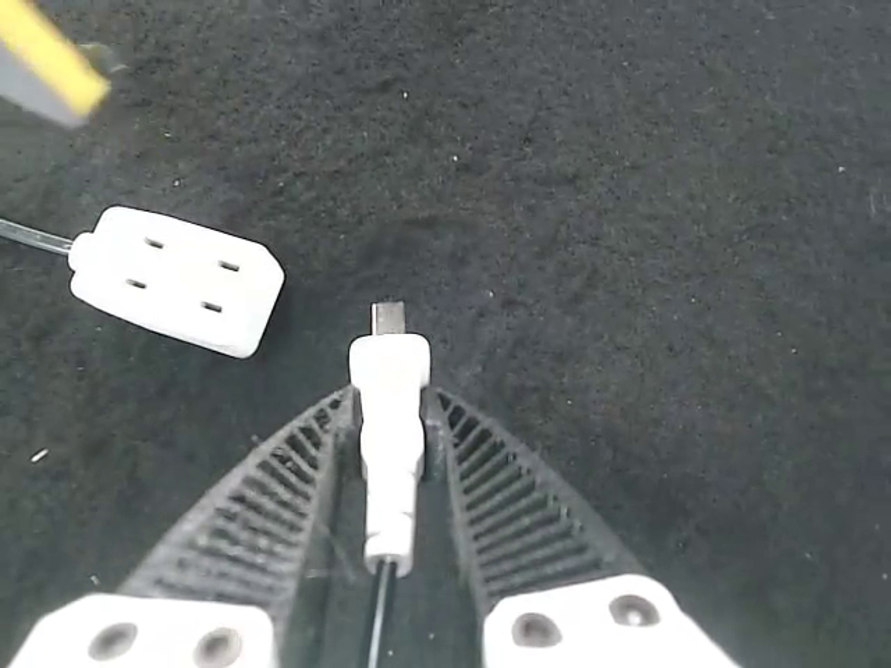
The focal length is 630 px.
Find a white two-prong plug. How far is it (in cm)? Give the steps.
Location: (389, 419)
Edges: (389, 334), (389, 561)
Size in pixels = 561 - 334 = 227 px
Physical size ≈ 4.4 cm
Depth = focal length × physical size / size in pixels = 630 × 4.4 / 227 = 12.2 cm
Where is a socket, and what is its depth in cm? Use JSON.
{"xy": [174, 280], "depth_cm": 17.0}
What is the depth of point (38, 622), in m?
0.166
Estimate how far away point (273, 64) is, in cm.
21.0
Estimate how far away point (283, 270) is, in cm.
19.1
